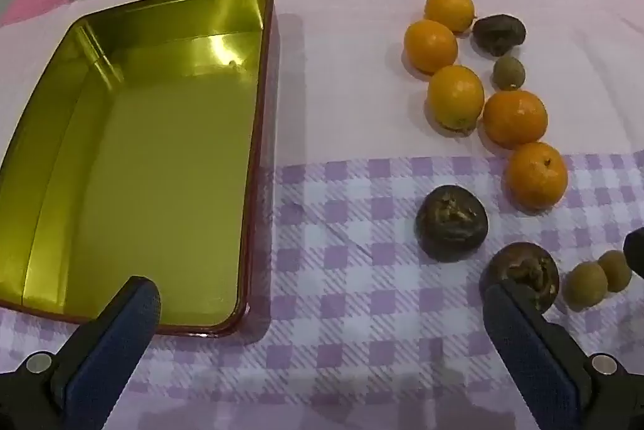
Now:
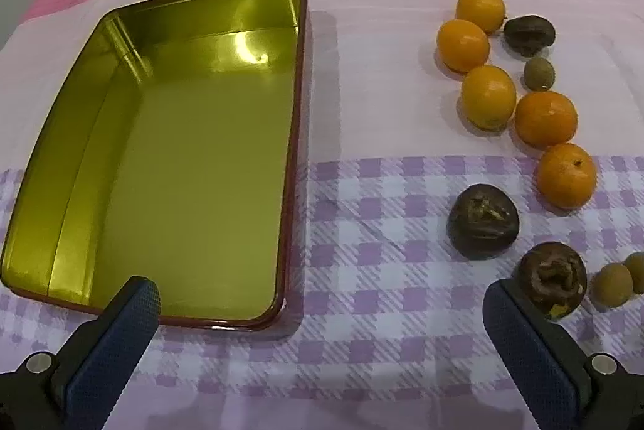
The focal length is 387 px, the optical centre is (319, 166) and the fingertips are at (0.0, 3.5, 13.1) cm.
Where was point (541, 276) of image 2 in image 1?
[512, 276]
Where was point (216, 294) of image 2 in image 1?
[184, 300]
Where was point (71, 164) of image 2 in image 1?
[42, 171]
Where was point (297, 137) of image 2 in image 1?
[260, 140]
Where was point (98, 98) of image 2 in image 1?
[68, 105]
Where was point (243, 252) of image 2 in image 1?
[210, 257]
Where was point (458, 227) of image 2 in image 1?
[425, 229]
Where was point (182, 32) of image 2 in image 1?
[150, 38]
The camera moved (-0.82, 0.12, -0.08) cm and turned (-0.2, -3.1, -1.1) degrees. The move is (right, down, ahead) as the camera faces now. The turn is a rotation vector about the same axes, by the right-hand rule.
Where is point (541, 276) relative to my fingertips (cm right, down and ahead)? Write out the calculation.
Match in image 1: (512, 276)
Lens distortion: too large to triangulate
Depth ≈ 16.1 cm
Right of the camera ≈ 10.9 cm
Down from the camera ≈ 5.4 cm
From the fingertips = (right, down, depth) − fingertips = (10.9, 5.4, 16.1) − (0.0, 3.5, 13.1) = (10.9, 1.9, 3.0) cm
Is that point where the fingertips would close? no
